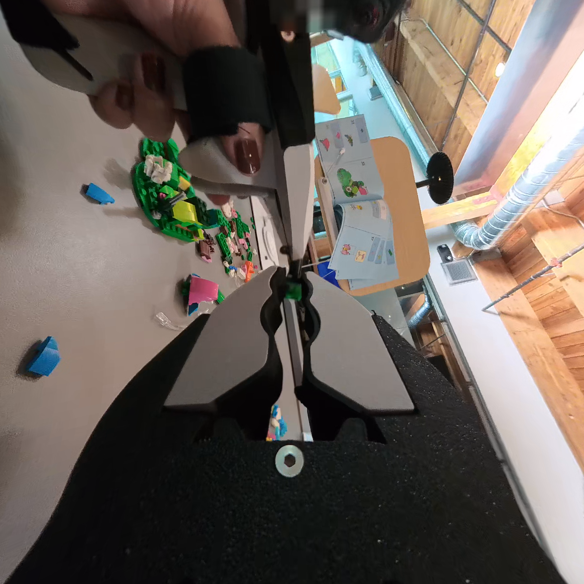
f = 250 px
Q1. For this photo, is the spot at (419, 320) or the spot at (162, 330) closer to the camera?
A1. the spot at (162, 330)

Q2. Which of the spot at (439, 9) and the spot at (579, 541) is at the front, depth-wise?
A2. the spot at (579, 541)

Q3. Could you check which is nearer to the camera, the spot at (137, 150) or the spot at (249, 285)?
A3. the spot at (249, 285)

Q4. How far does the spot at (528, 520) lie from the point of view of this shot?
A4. 280cm

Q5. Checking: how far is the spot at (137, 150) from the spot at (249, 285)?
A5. 18cm

